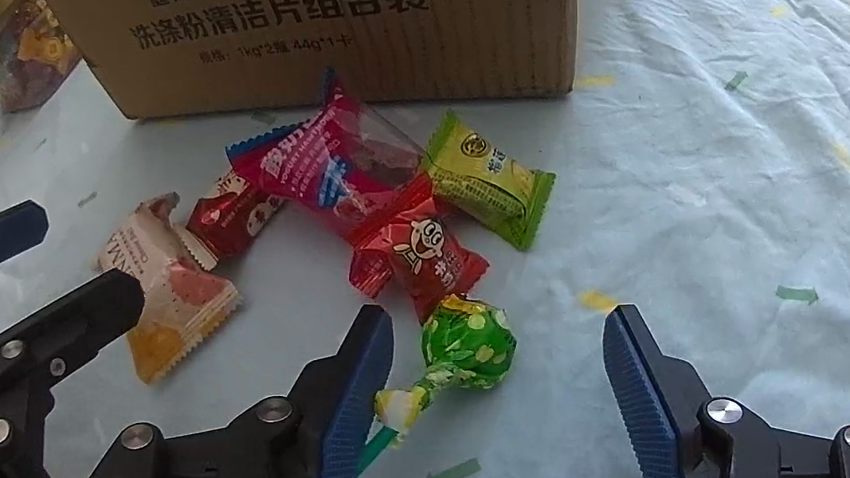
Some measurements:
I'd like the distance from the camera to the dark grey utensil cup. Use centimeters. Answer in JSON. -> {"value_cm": null}
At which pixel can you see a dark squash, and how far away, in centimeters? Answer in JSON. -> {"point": null, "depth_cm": null}
Is a small red cartoon-face packet in the frame? Answer in JSON. -> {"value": true}
Point to a yellow-green packet, then give the depth in centimeters. Answer in JSON. -> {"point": [491, 190], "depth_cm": 14.8}
Can the camera see the large pink-red bag right now? Answer in JSON. -> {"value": true}
Can the camera see the green lollipop right now? Answer in JSON. -> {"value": true}
